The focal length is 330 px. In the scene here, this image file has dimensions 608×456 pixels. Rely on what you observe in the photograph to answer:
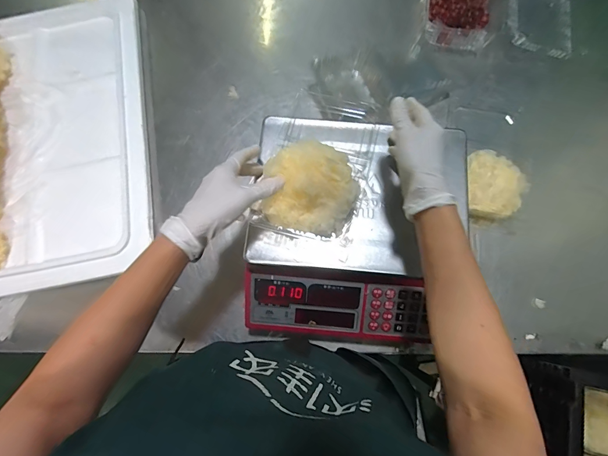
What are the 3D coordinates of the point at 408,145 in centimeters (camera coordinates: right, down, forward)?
(11.1, -8.8, 34.9)

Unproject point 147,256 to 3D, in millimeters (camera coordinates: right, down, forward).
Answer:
(-160, 29, 337)

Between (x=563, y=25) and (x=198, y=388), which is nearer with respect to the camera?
(x=198, y=388)

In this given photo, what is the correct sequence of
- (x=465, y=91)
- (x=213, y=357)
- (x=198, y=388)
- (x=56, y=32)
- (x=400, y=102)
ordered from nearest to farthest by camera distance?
1. (x=198, y=388)
2. (x=213, y=357)
3. (x=400, y=102)
4. (x=465, y=91)
5. (x=56, y=32)

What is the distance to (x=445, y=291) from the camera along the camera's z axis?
1.054ft

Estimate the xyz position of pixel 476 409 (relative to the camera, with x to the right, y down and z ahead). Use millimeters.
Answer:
(152, 160, 290)

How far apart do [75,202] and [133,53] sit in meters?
0.311

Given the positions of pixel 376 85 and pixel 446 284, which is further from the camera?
pixel 376 85

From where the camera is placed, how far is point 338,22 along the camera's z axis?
69.5cm

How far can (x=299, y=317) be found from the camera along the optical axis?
47.6cm

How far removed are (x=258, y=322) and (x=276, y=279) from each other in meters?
0.075

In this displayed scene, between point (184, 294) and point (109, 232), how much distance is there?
163 millimetres

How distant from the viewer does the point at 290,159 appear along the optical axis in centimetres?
39.3

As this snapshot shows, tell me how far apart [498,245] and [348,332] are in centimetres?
29.1

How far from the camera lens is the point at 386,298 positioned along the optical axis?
1.516 feet

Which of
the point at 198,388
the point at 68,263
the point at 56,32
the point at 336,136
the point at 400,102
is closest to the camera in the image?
the point at 198,388

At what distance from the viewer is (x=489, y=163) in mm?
522

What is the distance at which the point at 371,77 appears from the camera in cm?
59.6

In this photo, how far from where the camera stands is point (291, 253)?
1.450 ft

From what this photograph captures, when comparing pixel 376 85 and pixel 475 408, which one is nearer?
pixel 475 408

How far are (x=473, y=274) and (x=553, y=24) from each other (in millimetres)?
607

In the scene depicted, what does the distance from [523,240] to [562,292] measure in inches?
3.71

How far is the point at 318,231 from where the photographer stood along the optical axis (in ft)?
1.380
